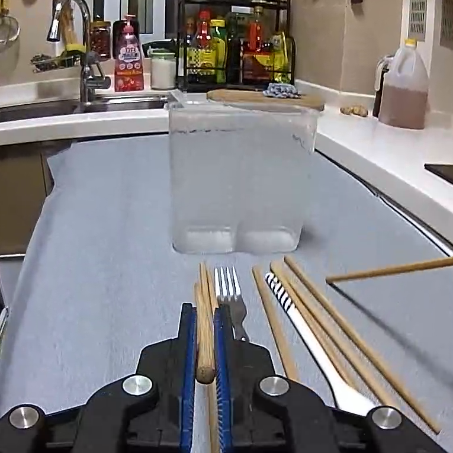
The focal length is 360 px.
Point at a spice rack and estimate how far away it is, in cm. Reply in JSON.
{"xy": [235, 39], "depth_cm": 119.9}
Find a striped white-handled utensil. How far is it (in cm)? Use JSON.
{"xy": [301, 323], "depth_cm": 29.1}
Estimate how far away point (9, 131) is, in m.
0.734
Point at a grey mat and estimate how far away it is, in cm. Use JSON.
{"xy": [99, 217], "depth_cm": 46.2}
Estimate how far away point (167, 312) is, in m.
0.306
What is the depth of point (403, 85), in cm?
81.2
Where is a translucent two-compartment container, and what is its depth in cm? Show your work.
Pixel: (241, 181)
Edges: (170, 172), (312, 173)
Apparent span = sqrt((312 - 170)**2 + (173 - 172)**2) = 142 px
True span ~ 14.9 cm
Depth = focal length * true span / apparent span = 360 * 14.9 / 142 = 37.8 cm
